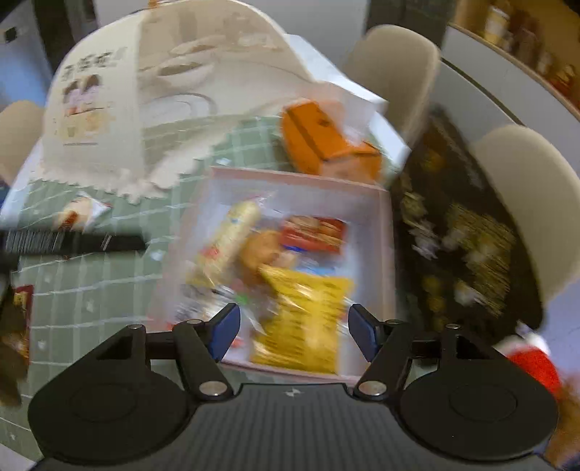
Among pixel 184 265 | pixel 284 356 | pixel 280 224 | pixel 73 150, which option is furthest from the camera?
pixel 73 150

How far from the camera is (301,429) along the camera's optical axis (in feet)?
0.146

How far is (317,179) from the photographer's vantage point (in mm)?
274

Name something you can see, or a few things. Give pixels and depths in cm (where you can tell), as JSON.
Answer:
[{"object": "red packet", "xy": [313, 233], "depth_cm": 28.2}, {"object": "pink box", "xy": [387, 253], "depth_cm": 22.9}, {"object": "mesh food cover", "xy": [108, 90]}, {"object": "long yellow cereal bar", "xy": [232, 239], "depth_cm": 25.6}, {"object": "green-checked bench", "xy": [108, 290], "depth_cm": 26.4}, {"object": "yellow packet", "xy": [308, 319], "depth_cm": 21.7}]

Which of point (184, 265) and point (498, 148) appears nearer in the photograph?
point (184, 265)

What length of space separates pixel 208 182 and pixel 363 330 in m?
0.233

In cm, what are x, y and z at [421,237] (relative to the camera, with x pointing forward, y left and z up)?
(24.8, -12.6, 0.7)

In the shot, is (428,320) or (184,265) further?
(184,265)

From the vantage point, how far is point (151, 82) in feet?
1.598

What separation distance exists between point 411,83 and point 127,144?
84.0 centimetres

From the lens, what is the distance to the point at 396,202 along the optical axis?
290mm

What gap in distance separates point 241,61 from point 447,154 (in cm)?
49.5

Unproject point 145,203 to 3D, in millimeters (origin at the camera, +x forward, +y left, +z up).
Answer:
(335, 207, 57)

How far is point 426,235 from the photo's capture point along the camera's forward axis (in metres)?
0.241

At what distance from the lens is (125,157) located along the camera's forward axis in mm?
334

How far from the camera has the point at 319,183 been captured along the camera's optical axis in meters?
0.277

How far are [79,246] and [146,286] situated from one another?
0.140m

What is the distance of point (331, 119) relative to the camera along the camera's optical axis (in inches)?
12.34
